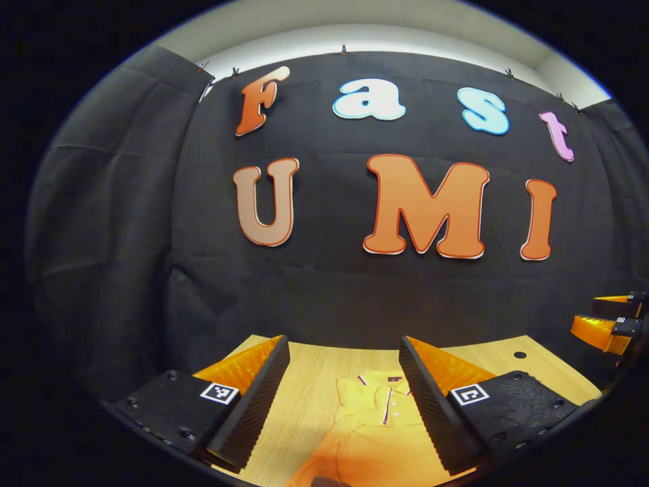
Report the depth value at the point at (528, 293). Use inches. Reply in plain English.
Answer: Estimated at 21 inches.
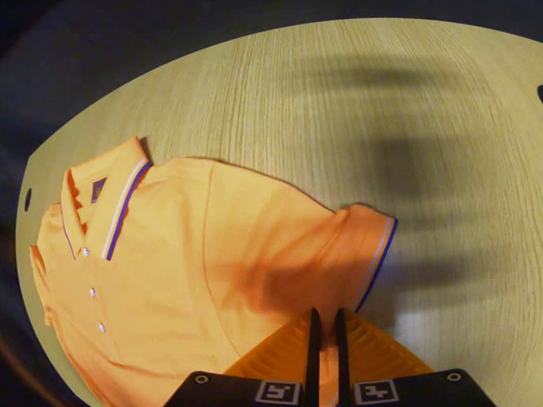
Report the depth value at the point at (398, 379). Use inches. Reply in plain English.
Answer: Estimated at 2 inches.
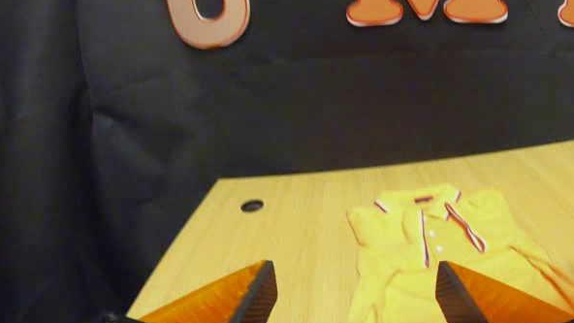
Report the depth value at the point at (408, 56). Use inches. Reply in plain English.
Answer: Estimated at 26 inches.
